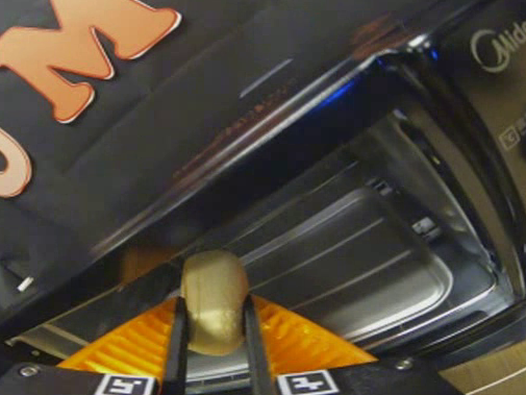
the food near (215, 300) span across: 3 cm
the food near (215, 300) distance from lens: 13 cm
